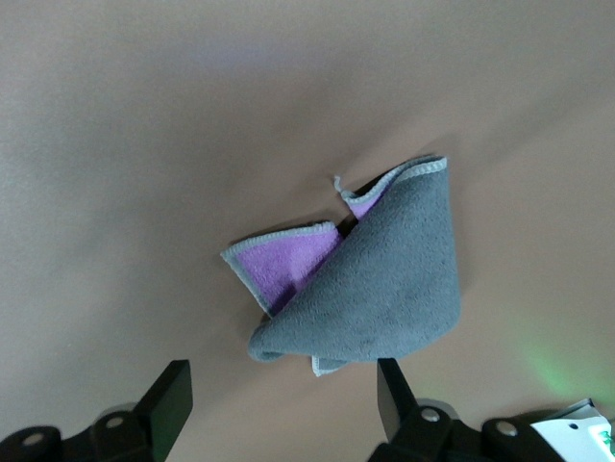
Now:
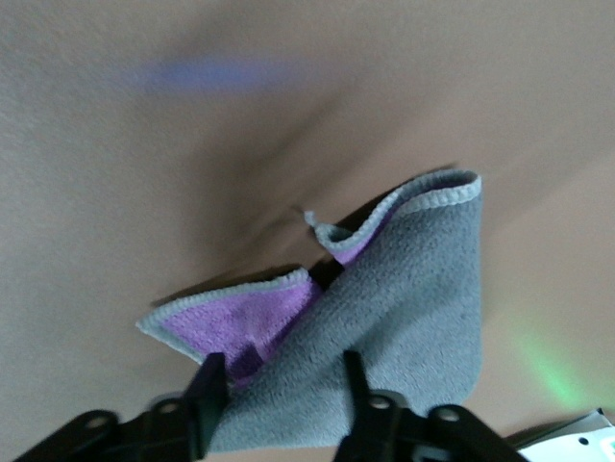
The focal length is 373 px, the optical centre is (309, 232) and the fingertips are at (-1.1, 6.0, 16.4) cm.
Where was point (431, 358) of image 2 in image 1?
[421, 294]
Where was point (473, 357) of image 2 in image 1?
[452, 298]
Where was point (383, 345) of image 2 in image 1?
[387, 281]
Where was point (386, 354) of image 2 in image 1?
[389, 288]
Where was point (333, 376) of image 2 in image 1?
[352, 302]
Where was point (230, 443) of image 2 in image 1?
[277, 342]
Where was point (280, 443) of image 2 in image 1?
[311, 348]
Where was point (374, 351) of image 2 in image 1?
[380, 285]
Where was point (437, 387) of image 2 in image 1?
[426, 318]
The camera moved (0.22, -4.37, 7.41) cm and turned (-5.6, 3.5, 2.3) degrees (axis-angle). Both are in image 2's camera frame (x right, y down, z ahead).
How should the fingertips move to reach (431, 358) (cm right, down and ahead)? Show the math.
Same point in image 1: (421, 294)
Lens distortion: small
With the camera's turn undone = (421, 294) rotated by (5.6, -3.5, -2.3) degrees = (397, 252)
Disparity in y = 252 - 358 = -106 px
Pixels from centre = 252 - 232 = 20 px
Depth = (focal length * move down - pixels from centre * move ahead) / disparity = (373 * (-4.37) - 20 * 7.41) / (-106) = (-1630.01 - 148.2) / (-106) = -1778.21 / (-106) = 16.8 cm
Right of the camera = (x - centre x) * depth / focal length = (431 - 309) * 16.8 / 373 = 5.5 cm
Down from the camera = (y - centre y) * depth / focal length = (358 - 232) * 16.8 / 373 = 5.7 cm
Offset = (right, down, depth) - fingertips = (5.5, 5.7, 16.8) - (-1.1, 6.0, 16.4) = (6.6, -0.3, 0.4) cm
Between the fingers? no
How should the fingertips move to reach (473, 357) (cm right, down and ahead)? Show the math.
Same point in image 1: (452, 298)
Lens distortion: small
With the camera's turn undone = (452, 298) rotated by (5.6, -3.5, -2.3) degrees = (427, 255)
Disparity in y = 255 - 357 = -102 px
Pixels from centre = 255 - 232 = 23 px
Depth = (focal length * move down - pixels from centre * move ahead) / disparity = (373 * (-4.37) - 23 * 7.41) / (-102) = (-1630.01 - 170.43) / (-102) = -1800.44 / (-102) = 17.7 cm
Right of the camera = (x - centre x) * depth / focal length = (473 - 309) * 17.7 / 373 = 7.8 cm
Down from the camera = (y - centre y) * depth / focal length = (357 - 232) * 17.7 / 373 = 5.9 cm
Offset = (right, down, depth) - fingertips = (7.8, 5.9, 17.7) - (-1.1, 6.0, 16.4) = (8.9, -0.1, 1.3) cm
Between the fingers? no
